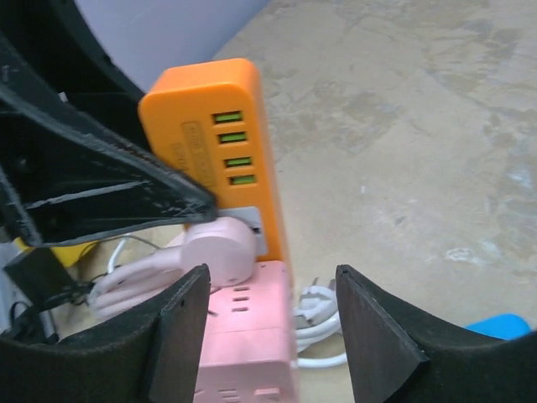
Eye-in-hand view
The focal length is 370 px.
If the loose white plug near (320, 300) and the pink plug near (222, 242) traded places, would the loose white plug near (320, 300) then be on the right or left of the pink plug near (222, 242) in the photo?
[A] left
[B] right
A
Using column numbers that increase to the right, is the column of the pink plug near (222, 242) the smaller number compared with the loose white plug near (320, 300)?
[A] no
[B] yes
B
Would the pink socket cube near (251, 335) need a longer hook than the loose white plug near (320, 300) to pull it in to the camera?
[A] yes
[B] no
B
If the pink plug near (222, 242) and the loose white plug near (320, 300) swapped places, would the pink plug near (222, 242) end up farther from the camera than it is now?
[A] no
[B] yes
B
